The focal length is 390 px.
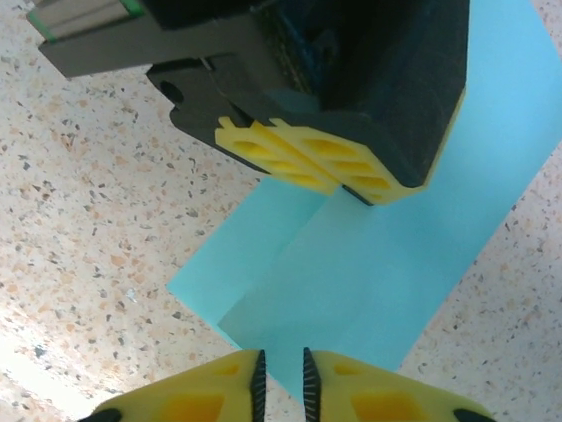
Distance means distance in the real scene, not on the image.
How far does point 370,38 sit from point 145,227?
11.1cm

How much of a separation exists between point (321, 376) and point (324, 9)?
0.063m

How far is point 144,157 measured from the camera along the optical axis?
15.3 centimetres

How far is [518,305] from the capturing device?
0.182 m

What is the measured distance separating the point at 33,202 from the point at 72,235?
18mm

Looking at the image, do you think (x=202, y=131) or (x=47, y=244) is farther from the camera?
(x=47, y=244)

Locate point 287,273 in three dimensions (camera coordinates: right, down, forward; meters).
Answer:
(0.002, 0.021, 0.131)

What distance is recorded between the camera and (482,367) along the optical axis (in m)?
0.174

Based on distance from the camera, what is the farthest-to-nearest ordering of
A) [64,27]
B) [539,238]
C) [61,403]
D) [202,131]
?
[539,238]
[61,403]
[202,131]
[64,27]

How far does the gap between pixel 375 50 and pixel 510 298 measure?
0.160 m

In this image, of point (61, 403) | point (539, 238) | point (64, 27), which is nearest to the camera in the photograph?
point (64, 27)

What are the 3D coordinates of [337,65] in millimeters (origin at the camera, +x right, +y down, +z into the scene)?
(9, -24, 66)

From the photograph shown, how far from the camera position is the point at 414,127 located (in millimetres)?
78

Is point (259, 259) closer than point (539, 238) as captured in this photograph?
Yes

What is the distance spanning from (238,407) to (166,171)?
0.364 ft

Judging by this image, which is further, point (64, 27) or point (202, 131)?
point (202, 131)

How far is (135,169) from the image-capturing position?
0.499ft

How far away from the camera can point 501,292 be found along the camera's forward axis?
0.594 ft

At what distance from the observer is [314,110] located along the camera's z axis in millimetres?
65

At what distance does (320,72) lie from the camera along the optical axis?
0.062 metres

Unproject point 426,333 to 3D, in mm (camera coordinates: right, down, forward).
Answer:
(64, 54, 170)

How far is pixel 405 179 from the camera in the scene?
86mm

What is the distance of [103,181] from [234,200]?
0.050 metres
